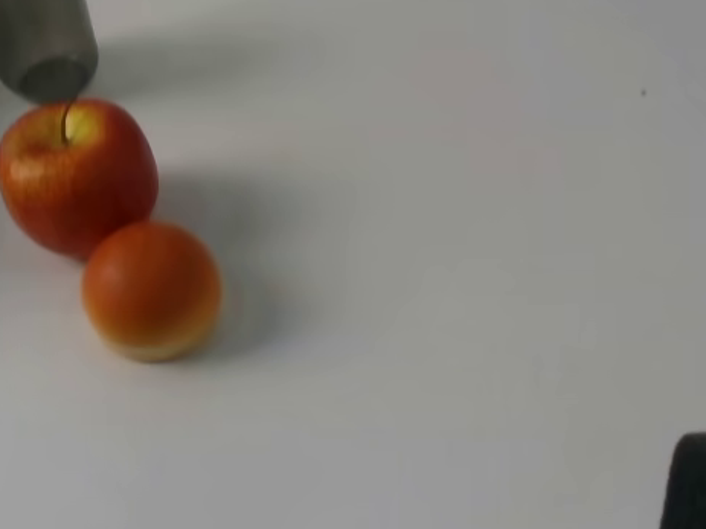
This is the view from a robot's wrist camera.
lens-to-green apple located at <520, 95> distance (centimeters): not in frame
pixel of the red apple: <77, 176>
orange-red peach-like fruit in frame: true
